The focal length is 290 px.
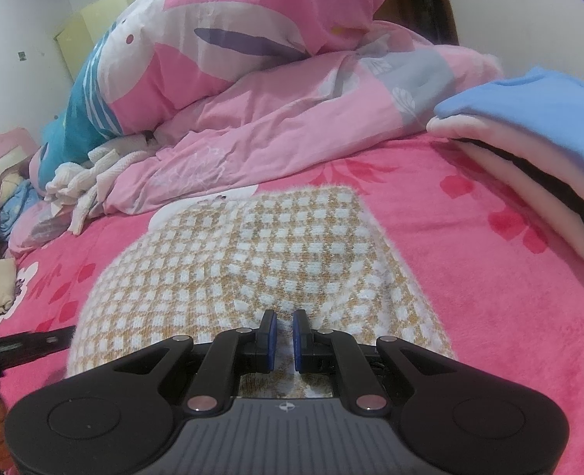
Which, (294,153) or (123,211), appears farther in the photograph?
(123,211)

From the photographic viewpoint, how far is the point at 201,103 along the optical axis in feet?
1.760

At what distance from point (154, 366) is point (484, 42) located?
1.826m

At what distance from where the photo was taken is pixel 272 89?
48.5 cm

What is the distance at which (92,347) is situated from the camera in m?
0.122

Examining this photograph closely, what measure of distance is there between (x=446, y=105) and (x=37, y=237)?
3.212ft

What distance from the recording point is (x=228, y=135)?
466mm

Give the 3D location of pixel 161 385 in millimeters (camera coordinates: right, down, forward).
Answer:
(-32, 36, 60)

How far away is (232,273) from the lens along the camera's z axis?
155 mm

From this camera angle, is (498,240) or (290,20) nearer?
(498,240)

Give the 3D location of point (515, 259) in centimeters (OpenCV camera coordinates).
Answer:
(18.4, 1.5, 18.7)

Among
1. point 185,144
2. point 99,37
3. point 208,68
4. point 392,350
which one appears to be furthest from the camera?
point 99,37

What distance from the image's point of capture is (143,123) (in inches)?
23.69

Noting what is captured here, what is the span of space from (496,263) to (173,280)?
23.5 centimetres

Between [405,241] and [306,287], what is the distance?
0.461 feet

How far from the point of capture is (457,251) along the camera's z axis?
0.217 meters

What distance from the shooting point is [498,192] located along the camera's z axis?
25.6cm
